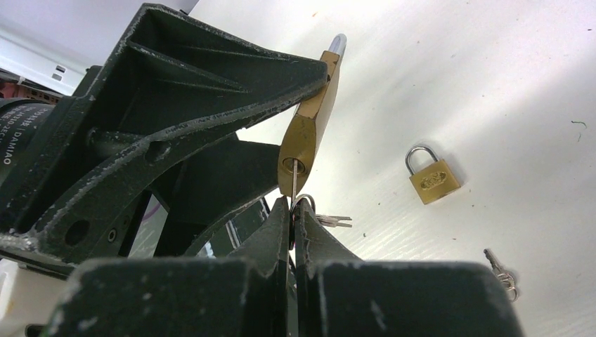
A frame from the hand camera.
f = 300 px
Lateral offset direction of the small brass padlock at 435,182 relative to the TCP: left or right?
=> Right
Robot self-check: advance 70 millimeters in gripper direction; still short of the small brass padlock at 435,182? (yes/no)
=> Yes
